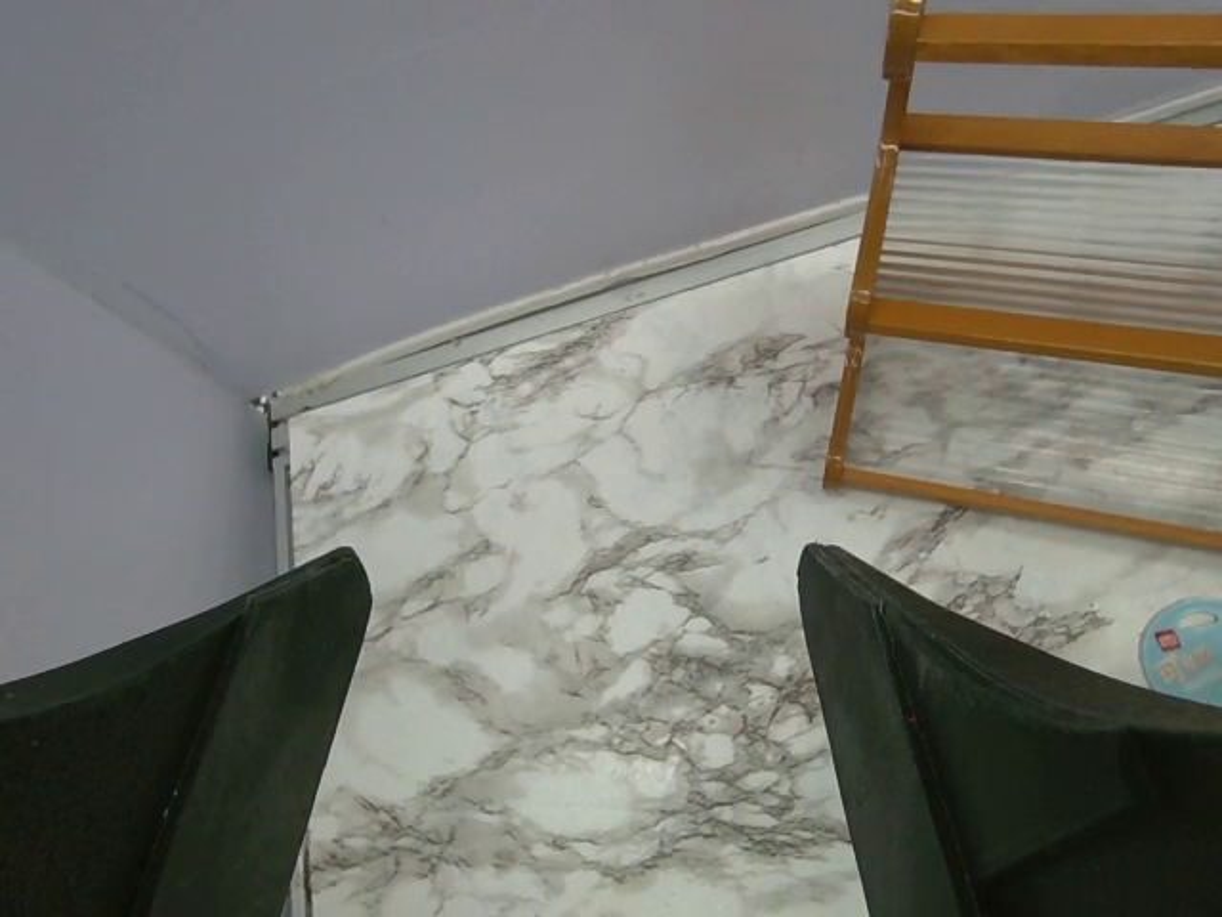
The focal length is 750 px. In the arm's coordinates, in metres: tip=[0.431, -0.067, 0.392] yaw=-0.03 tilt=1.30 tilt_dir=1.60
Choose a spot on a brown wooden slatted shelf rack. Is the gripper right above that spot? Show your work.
Brown wooden slatted shelf rack: pixel (923, 37)
Where the gripper would land: (722, 726)
Error right in the picture ≈ 0.114 m
Error up in the picture ≈ 0.217 m
Picture right, in the arm's axes = (cos(yaw), sin(yaw)) = (cos(-0.03), sin(-0.03)) = (1.000, -0.030)
Picture up, in the arm's axes = (-sin(yaw), cos(yaw)) = (0.030, 1.000)
Move = error right * picture right + error up * picture up = 0.114 * (1.000, -0.030) + 0.217 * (0.030, 1.000) = (0.121, 0.214) m
Goal = tip + move = (0.431, -0.067) + (0.121, 0.214) = (0.552, 0.147) m
Length of the move = sqrt(0.121^2 + 0.214^2) = 0.246 m
Lined up (within 0.02 m)? 0.246 >= 0.02, so no
